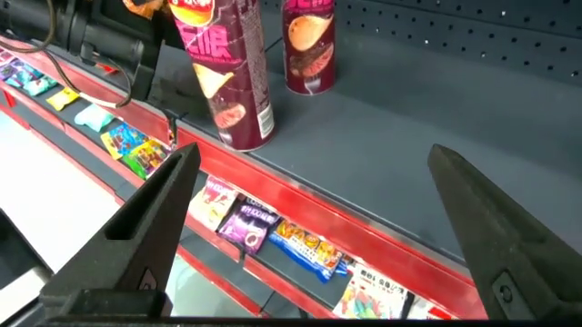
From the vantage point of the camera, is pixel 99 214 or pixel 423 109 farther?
pixel 99 214

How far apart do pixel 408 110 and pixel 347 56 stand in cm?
13.7

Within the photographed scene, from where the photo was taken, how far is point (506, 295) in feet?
0.261

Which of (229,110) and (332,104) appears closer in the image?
(229,110)

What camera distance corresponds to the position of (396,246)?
0.823 ft

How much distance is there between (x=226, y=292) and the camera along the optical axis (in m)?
1.073

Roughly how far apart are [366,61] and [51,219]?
165.8 cm

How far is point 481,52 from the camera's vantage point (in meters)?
0.401

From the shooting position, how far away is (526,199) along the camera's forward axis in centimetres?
26.6

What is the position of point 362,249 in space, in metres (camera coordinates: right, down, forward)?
(0.066, 0.076, 0.271)

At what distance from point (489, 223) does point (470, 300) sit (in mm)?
187

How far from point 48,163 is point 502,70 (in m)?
2.026

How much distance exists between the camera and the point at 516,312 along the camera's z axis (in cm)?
7.6

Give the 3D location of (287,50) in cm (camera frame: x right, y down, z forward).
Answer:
(-0.2, -13.3, 34.8)

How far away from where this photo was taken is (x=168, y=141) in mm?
388

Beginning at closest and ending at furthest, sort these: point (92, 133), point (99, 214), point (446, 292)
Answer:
point (446, 292), point (92, 133), point (99, 214)

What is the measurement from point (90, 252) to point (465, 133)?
13.81 inches

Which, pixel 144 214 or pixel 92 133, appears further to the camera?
pixel 92 133

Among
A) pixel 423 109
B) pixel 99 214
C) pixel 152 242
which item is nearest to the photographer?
pixel 152 242

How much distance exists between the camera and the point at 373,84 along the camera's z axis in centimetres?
39.1

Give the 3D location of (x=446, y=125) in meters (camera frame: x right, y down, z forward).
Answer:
(0.175, -0.044, 0.333)

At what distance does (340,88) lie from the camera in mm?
389

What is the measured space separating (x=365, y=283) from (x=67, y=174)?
1.652 meters
